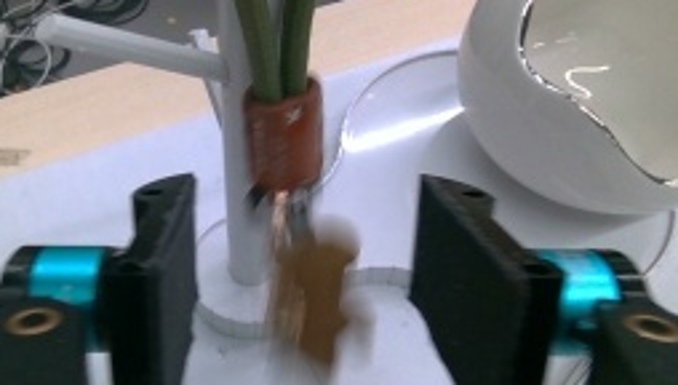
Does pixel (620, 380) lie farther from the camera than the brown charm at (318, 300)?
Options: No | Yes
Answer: No
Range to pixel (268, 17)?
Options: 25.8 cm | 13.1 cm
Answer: 13.1 cm
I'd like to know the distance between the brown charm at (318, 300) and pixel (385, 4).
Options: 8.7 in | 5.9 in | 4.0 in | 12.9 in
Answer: 12.9 in
